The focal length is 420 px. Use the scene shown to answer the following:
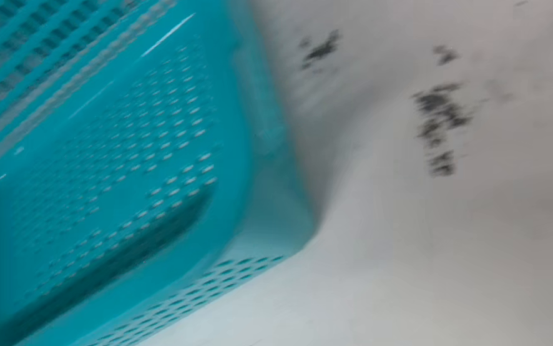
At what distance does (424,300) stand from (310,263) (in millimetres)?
67

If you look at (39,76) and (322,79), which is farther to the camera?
(39,76)

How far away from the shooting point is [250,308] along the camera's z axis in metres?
0.24

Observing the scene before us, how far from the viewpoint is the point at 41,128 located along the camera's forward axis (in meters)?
0.40

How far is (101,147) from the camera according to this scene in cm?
36.3

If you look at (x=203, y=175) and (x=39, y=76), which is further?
(x=39, y=76)

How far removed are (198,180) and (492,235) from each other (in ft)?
0.62

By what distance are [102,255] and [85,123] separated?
0.358 feet

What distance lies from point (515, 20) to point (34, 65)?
13.07 inches

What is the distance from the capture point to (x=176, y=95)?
329 mm

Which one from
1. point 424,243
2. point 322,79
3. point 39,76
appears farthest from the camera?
point 39,76

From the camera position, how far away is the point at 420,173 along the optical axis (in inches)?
8.03

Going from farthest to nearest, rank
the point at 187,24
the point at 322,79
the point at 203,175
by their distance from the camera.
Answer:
the point at 187,24, the point at 203,175, the point at 322,79

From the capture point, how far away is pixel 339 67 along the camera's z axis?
0.26 m

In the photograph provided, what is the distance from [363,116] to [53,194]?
10.71 inches

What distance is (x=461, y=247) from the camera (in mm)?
181

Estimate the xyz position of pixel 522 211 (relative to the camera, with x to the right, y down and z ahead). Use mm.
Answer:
(109, 15, 169)

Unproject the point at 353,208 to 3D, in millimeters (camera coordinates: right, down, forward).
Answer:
(42, 18, 221)

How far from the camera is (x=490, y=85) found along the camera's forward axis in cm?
19.6

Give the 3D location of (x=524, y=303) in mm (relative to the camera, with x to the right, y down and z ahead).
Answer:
(106, 51, 157)

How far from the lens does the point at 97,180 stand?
355mm

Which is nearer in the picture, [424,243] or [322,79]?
[424,243]

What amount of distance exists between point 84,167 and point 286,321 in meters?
0.22
